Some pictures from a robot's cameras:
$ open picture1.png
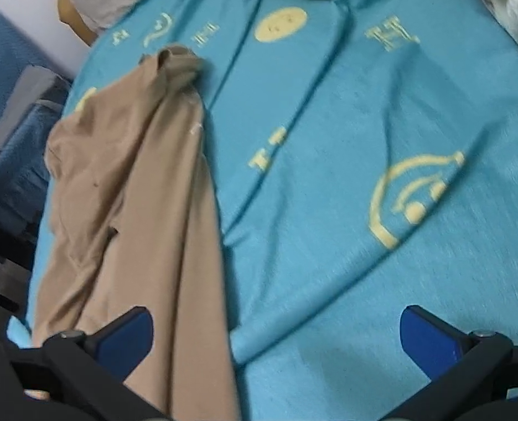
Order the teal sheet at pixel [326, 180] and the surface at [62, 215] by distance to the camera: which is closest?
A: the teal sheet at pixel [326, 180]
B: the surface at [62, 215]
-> A
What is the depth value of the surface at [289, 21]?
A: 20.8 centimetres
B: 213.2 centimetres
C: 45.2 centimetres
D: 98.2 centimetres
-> C
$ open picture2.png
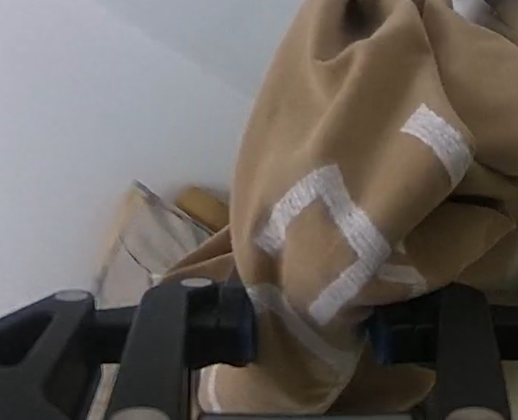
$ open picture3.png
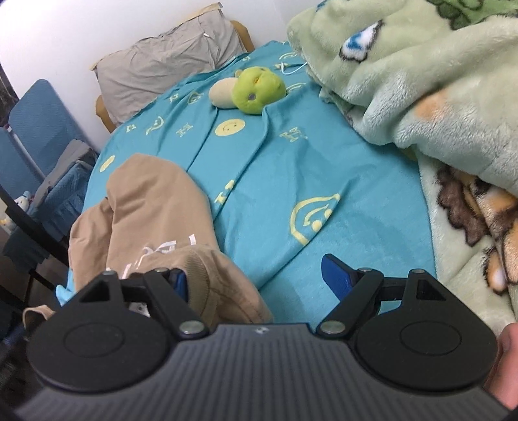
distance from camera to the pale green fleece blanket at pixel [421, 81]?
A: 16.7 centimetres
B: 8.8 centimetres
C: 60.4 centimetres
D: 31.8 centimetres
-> A
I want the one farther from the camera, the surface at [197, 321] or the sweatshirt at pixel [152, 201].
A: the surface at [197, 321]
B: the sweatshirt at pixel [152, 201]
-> B
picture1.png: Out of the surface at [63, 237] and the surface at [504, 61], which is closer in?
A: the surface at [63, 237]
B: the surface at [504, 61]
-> B
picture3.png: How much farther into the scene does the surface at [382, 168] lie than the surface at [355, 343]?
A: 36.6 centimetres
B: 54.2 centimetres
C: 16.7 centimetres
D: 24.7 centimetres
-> D
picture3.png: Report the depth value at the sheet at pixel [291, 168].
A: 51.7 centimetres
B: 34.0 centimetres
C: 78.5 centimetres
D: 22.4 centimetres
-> B
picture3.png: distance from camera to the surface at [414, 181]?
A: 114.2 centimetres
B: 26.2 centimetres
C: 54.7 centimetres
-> B
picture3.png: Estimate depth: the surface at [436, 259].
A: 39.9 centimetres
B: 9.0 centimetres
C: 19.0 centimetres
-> C
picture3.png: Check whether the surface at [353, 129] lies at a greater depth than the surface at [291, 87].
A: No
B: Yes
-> A
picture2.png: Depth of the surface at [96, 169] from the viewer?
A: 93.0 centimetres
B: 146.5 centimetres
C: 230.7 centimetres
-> B
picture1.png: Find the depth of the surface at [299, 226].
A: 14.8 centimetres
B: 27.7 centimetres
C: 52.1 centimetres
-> B
